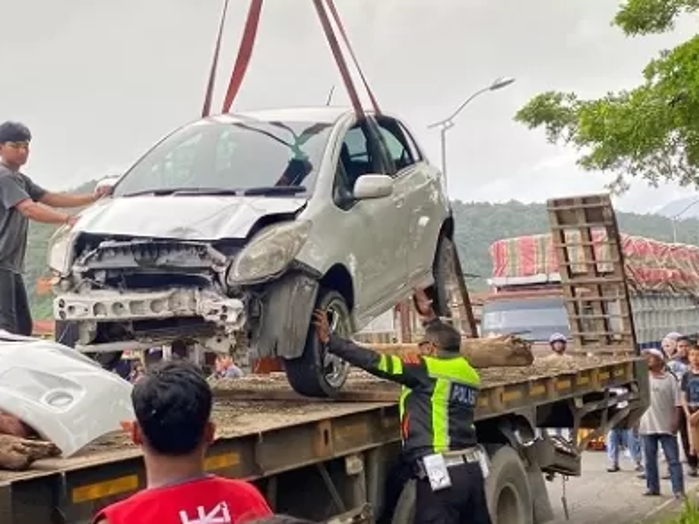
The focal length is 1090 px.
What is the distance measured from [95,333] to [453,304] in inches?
153

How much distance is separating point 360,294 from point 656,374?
6.51 meters

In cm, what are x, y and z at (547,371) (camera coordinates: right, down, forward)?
(144, 80, 811)

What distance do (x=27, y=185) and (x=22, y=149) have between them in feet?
0.78

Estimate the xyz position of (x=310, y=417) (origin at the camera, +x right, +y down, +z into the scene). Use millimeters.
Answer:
(-181, 714, 4977)

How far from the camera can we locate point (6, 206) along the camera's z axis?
5.93 meters

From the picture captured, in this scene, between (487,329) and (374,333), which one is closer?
(374,333)

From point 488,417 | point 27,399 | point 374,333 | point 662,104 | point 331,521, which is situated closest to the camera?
point 27,399

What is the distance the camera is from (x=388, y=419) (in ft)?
19.1

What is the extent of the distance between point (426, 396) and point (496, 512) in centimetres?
152

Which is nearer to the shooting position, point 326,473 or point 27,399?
point 27,399

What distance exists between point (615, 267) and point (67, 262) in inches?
236

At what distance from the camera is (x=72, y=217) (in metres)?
6.13

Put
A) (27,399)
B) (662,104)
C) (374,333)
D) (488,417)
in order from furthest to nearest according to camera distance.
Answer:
(374,333), (662,104), (488,417), (27,399)

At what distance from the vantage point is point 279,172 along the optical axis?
6.34 m

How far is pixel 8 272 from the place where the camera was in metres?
5.99

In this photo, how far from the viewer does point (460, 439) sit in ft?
17.8

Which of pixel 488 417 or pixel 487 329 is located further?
pixel 487 329

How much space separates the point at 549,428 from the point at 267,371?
2500mm

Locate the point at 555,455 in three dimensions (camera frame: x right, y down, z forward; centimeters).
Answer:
(145, 137, 787)

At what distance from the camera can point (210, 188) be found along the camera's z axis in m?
6.26

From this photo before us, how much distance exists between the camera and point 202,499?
2341 millimetres

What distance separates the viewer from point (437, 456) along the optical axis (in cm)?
531
